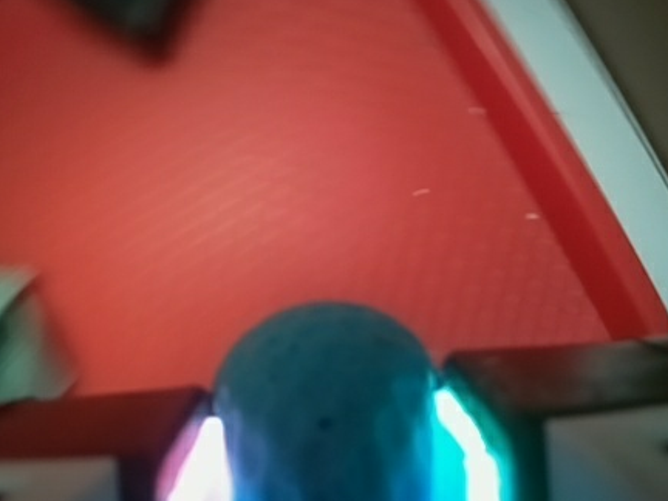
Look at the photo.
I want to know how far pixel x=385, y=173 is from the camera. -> About 217 mm.
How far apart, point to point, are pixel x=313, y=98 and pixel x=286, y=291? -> 82 mm
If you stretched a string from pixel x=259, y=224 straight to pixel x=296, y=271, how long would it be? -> It's about 25 mm.
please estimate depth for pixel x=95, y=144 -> 205 mm.
